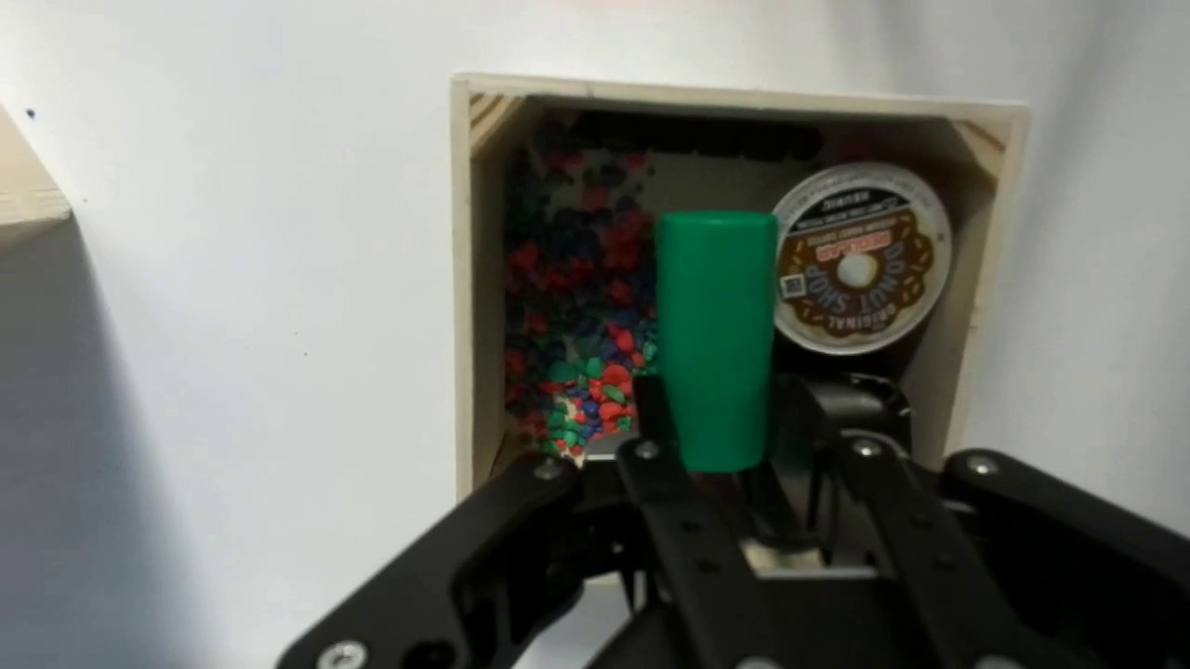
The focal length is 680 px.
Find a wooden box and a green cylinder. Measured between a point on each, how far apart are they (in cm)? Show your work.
Wooden box: at (956, 140), depth ~ 16.2 cm
Green cylinder: at (717, 244), depth ~ 15.6 cm
Gap in the image plane ~ 6.3 cm
Depth gap = 16.2 - 15.6 = 0.6 cm
Straight-line distance = sqrt(gap in the image plane**2 + depth gap**2) = sqrt(6.3**2 + 0.6**2) = 6.3 cm
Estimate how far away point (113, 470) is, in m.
0.256
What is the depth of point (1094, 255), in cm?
22.2
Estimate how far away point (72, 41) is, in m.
0.214
